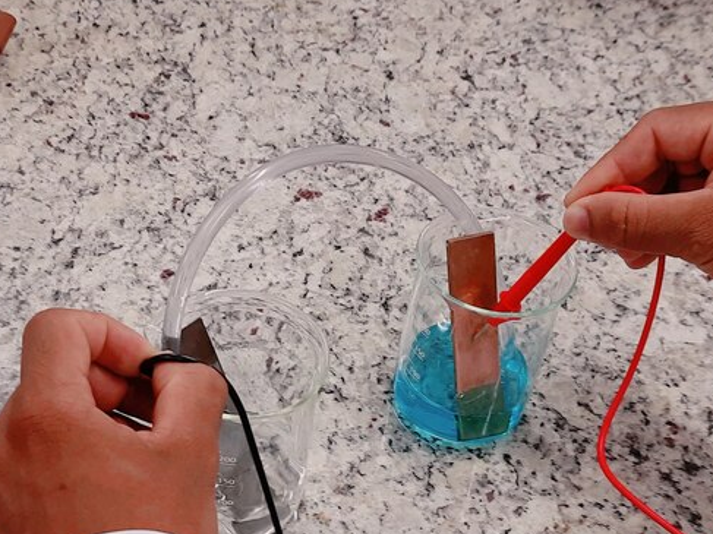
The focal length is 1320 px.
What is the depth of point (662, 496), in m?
0.51
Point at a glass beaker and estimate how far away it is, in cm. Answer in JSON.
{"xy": [268, 397], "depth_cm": 50.7}
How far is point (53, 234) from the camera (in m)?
0.58
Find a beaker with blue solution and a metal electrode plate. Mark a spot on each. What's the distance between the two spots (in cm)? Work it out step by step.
Beaker with blue solution: at (456, 315), depth ≈ 48.7 cm
Metal electrode plate: at (475, 337), depth ≈ 48.9 cm
Difference in the image plane ≈ 1.1 cm
Depth difference = 48.9 - 48.7 = 0.2 cm
Distance = sqrt(difference in the image plane^2 + depth difference^2) = sqrt(1.1^2 + 0.2^2) = 1.1 cm
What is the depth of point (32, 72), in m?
0.65
